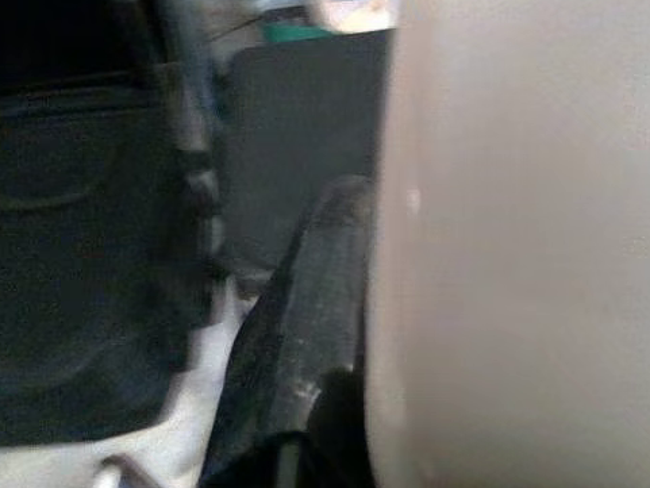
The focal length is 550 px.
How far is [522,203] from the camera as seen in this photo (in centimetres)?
5.7

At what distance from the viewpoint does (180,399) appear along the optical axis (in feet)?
2.675

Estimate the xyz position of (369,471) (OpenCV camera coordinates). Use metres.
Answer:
(0.005, 0.026, 0.065)

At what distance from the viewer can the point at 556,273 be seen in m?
0.059

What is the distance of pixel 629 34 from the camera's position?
0.166ft

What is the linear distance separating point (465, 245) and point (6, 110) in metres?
0.946

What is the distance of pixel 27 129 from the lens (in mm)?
821

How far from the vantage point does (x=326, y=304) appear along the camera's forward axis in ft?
0.206

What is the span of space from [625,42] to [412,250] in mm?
31

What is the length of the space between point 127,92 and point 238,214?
19.28 inches

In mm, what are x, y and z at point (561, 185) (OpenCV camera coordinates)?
(25, -6, 55)

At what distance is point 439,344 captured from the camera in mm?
63

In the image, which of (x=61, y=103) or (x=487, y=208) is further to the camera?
(x=61, y=103)

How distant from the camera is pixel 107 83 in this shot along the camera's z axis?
870 millimetres

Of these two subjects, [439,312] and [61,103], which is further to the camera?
[61,103]

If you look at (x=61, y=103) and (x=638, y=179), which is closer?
(x=638, y=179)

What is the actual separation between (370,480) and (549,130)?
44mm

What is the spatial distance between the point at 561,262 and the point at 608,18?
2.6 cm

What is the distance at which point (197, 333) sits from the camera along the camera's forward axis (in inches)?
34.39

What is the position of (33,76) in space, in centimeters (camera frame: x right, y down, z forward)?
(-45.9, -26.5, 88.2)

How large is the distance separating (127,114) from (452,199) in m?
0.846
